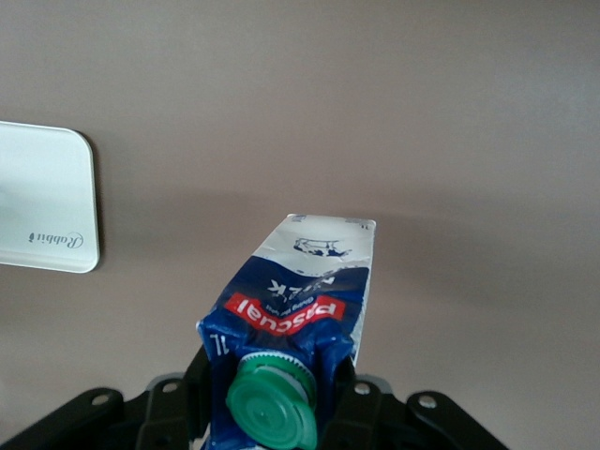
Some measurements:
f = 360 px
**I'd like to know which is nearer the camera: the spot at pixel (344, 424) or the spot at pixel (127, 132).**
the spot at pixel (344, 424)

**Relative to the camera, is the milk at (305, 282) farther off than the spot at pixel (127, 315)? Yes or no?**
no

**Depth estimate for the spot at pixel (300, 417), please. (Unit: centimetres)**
12.1 cm

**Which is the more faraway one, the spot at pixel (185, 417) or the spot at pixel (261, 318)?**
the spot at pixel (261, 318)

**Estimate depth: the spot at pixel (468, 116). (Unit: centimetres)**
47.4 cm

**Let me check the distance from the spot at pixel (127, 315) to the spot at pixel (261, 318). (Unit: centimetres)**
53.5 cm

